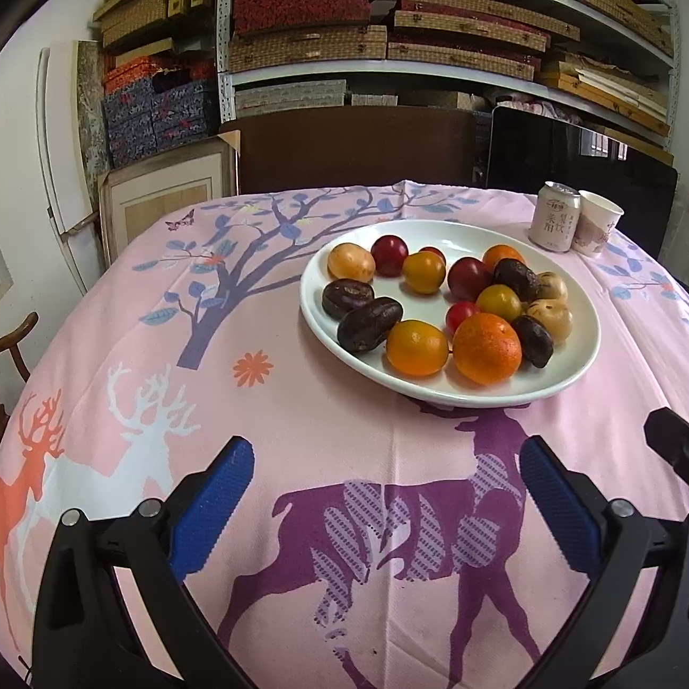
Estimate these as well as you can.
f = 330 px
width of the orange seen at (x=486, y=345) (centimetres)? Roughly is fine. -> Around 4 centimetres across.
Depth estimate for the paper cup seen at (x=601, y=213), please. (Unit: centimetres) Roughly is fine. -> About 35 centimetres from the camera.
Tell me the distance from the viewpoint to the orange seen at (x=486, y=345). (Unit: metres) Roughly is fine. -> 0.19 metres.
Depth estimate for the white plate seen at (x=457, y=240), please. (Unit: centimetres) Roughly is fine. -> About 35 centimetres.
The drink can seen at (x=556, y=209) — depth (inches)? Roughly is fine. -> Around 14 inches.
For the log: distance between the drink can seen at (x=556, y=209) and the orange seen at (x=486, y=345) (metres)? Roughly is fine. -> The distance is about 0.30 metres.
